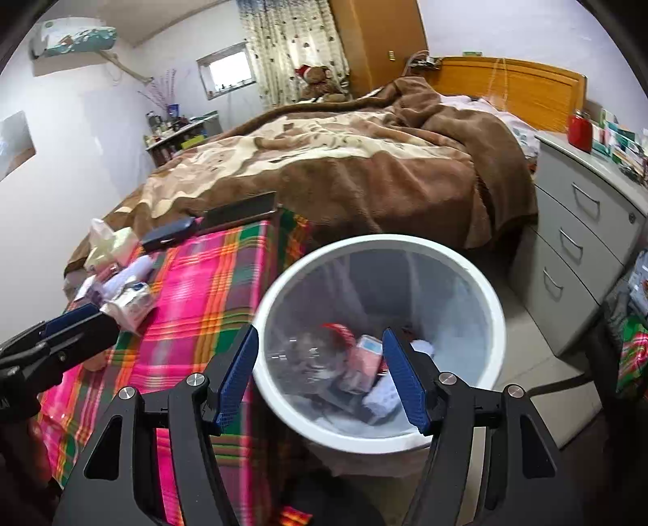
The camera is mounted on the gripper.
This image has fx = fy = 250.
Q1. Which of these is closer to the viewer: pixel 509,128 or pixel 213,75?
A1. pixel 509,128

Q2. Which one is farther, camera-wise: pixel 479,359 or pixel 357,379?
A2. pixel 357,379

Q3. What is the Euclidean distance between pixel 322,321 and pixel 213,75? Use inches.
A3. approximately 113.2 inches

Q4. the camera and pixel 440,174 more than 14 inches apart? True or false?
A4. true

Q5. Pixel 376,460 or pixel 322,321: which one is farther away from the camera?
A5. pixel 322,321

